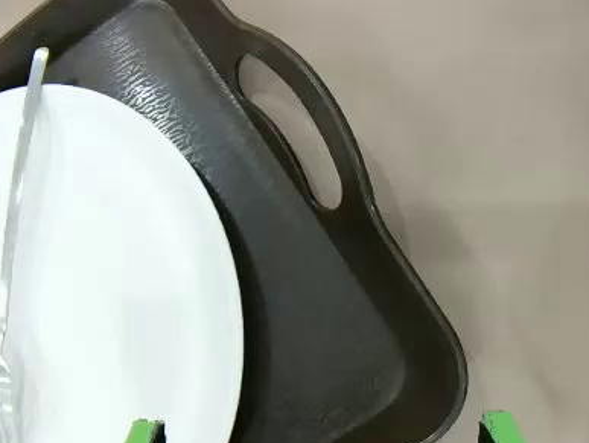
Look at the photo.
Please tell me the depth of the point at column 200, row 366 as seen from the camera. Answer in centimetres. 22.0
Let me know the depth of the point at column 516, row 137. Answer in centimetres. 24.2
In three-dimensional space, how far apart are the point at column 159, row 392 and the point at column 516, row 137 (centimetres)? 19.8
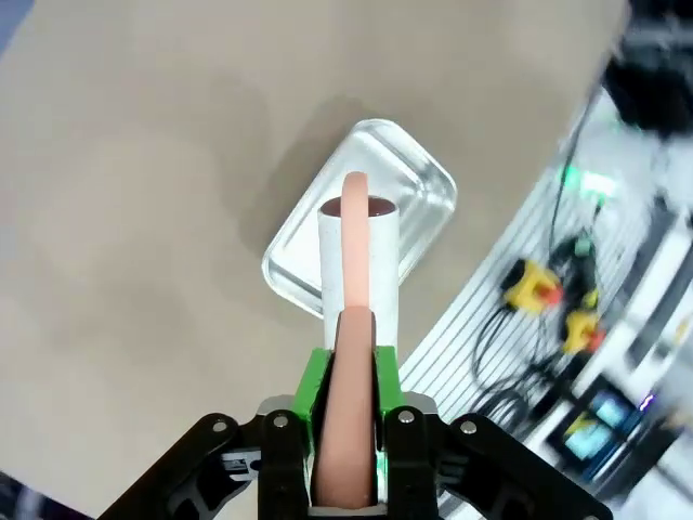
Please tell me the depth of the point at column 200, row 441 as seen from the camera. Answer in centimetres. 9.5
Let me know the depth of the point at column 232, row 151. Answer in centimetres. 35.1
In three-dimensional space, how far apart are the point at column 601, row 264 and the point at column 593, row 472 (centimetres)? 52.8
